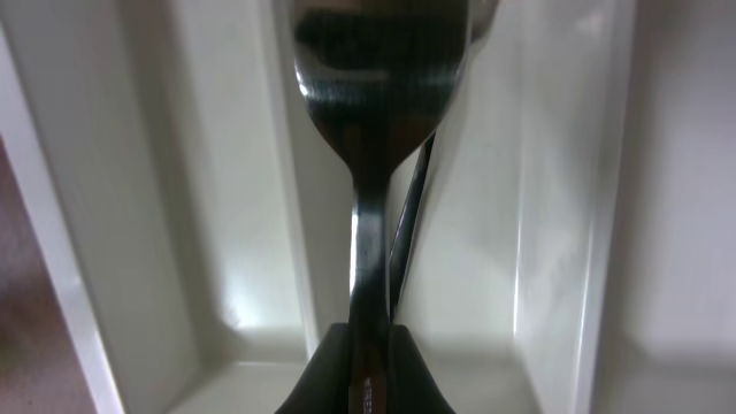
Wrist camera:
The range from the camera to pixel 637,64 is 145 millimetres.
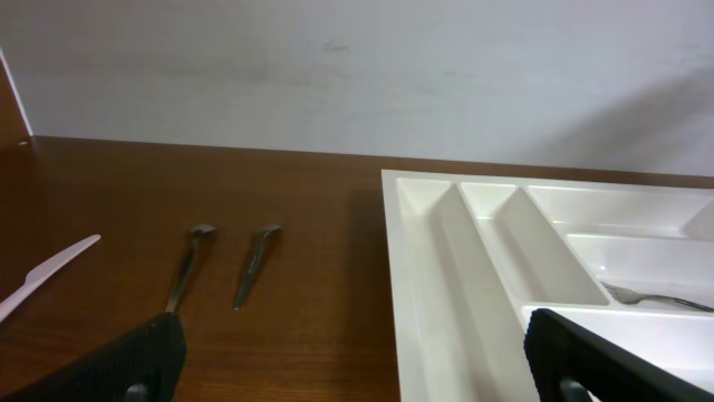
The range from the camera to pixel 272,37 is 539 millimetres.
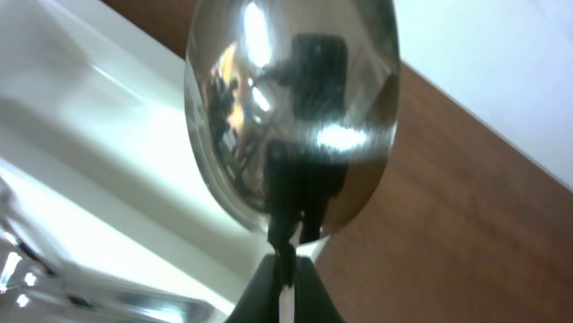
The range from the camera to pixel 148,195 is 229 millimetres.
